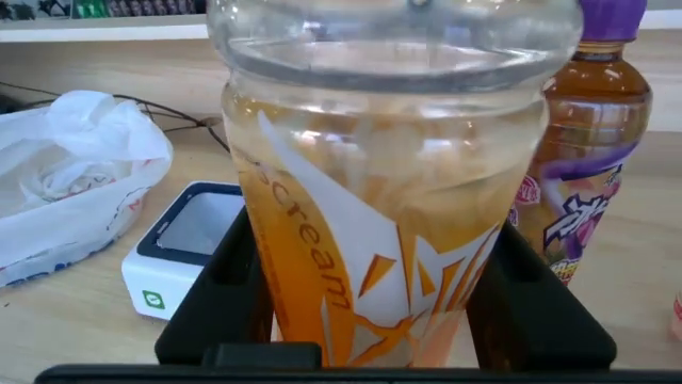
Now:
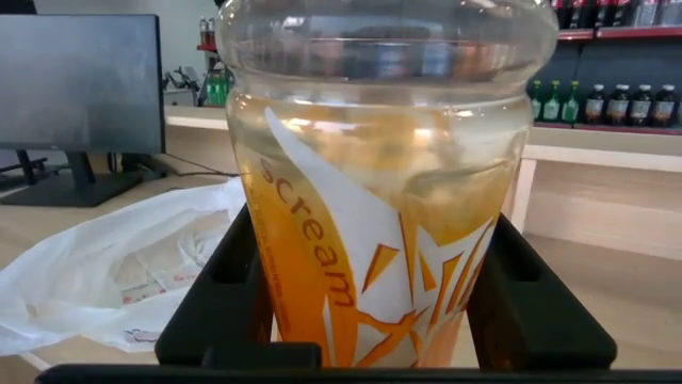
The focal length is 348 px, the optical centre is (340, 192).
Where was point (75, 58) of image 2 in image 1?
out of view
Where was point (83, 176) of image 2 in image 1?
out of view
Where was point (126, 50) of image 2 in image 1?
out of view
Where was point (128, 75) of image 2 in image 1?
out of view
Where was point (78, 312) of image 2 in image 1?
out of view
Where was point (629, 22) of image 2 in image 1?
out of view
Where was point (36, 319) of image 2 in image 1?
out of view
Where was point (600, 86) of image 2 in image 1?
out of view
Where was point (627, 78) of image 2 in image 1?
out of view
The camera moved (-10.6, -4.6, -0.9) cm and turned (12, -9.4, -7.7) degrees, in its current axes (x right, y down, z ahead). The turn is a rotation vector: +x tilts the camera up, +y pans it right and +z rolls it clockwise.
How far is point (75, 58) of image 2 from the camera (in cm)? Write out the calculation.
Match in image 1: out of view, so can't triangulate
Depth by eye ≈ 70.7 cm
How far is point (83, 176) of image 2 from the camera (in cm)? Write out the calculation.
Match in image 1: out of view, so can't triangulate
Depth by eye ≈ 81.6 cm
